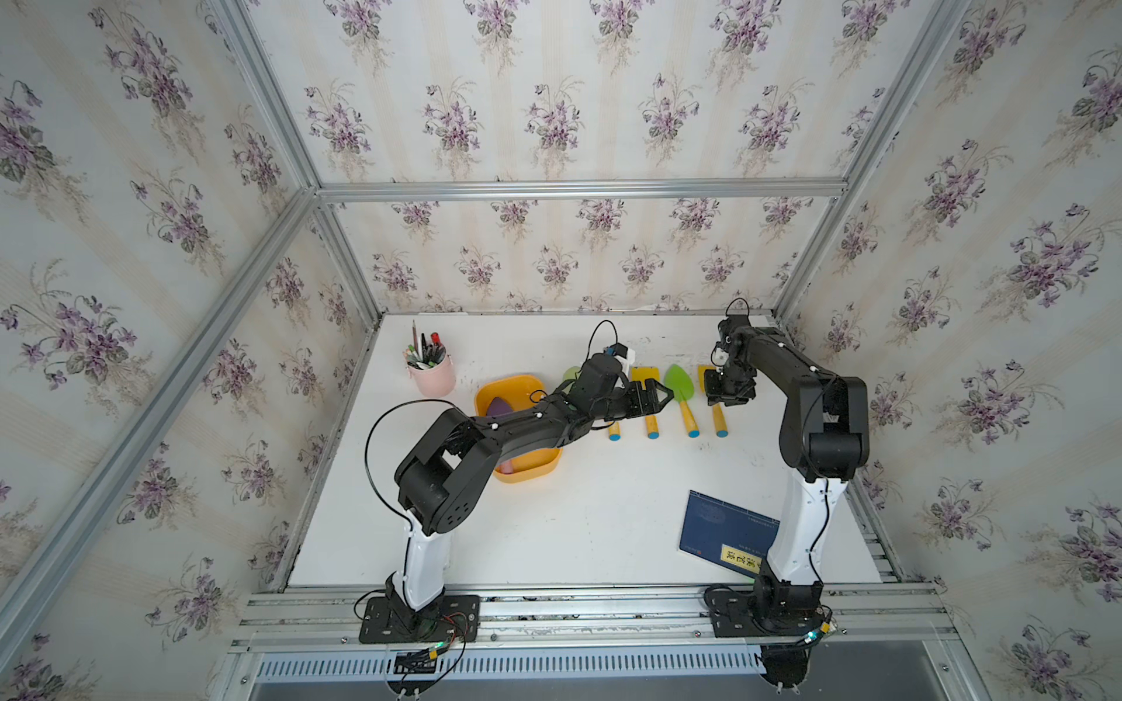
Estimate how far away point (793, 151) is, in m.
0.933
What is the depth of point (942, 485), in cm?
78.2
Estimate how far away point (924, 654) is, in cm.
72.6
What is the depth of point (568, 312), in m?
1.274
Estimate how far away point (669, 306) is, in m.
1.281
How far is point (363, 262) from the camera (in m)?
1.127
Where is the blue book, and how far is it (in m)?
(738, 538), 0.836 m
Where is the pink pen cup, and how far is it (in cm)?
(428, 364), 95.8 cm
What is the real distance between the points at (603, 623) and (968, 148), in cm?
103.7
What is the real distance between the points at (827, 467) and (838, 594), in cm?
37.7
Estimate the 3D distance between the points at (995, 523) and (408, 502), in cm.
91.6
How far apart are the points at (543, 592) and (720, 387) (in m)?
0.540
